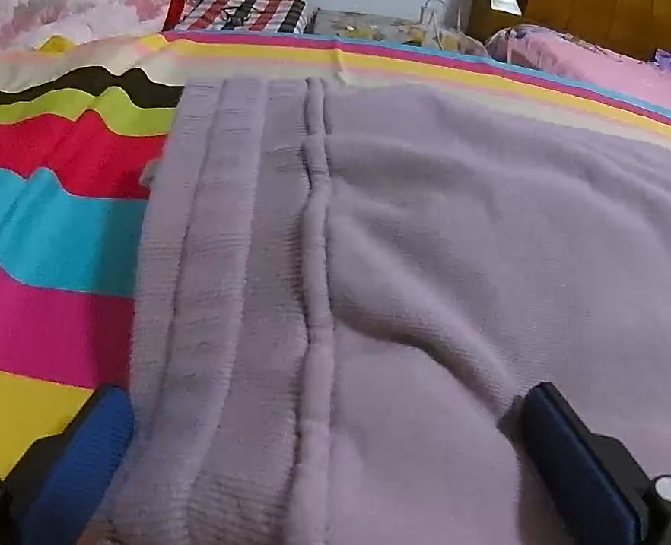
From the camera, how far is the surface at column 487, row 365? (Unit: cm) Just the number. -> 11.1
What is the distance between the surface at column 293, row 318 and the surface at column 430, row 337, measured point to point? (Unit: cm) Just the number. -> 3.3
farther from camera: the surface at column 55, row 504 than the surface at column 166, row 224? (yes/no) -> No
